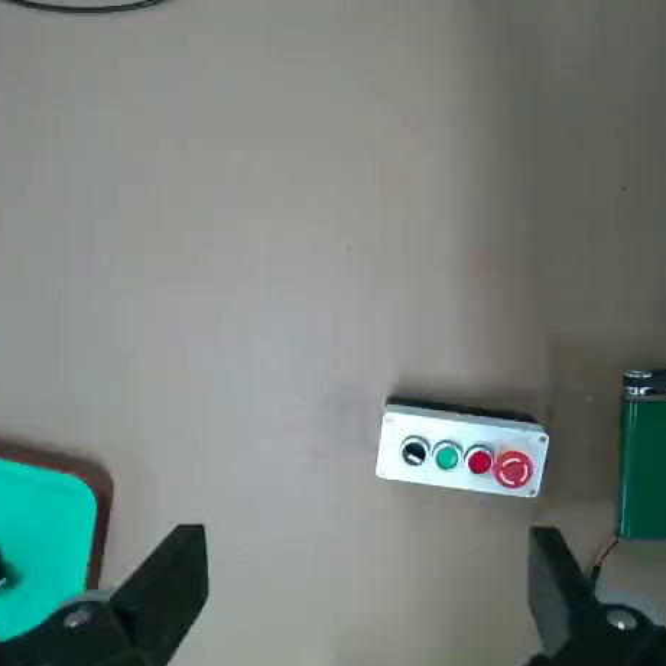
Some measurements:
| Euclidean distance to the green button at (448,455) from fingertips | 41 centimetres. |
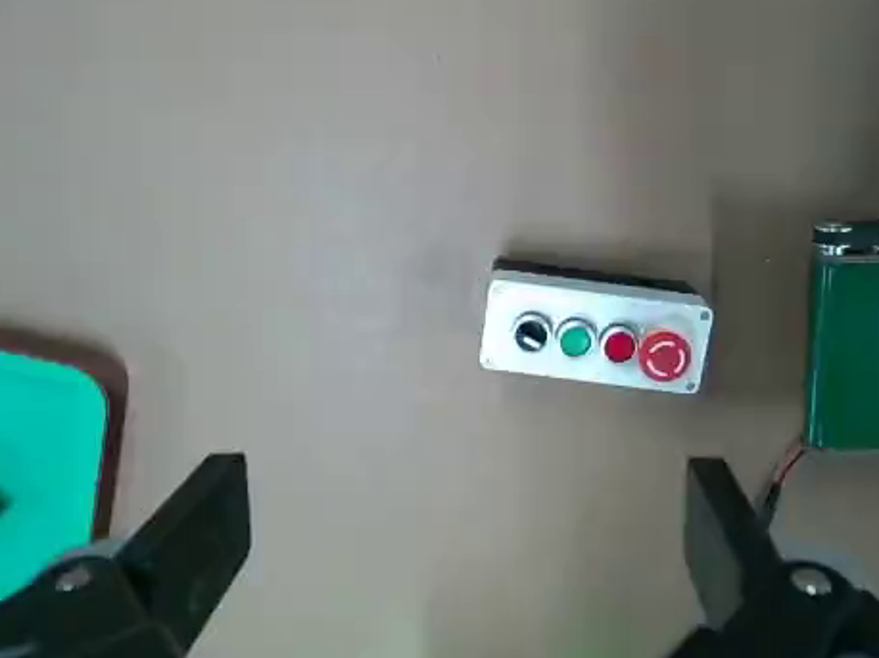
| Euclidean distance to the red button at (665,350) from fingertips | 41 centimetres. |
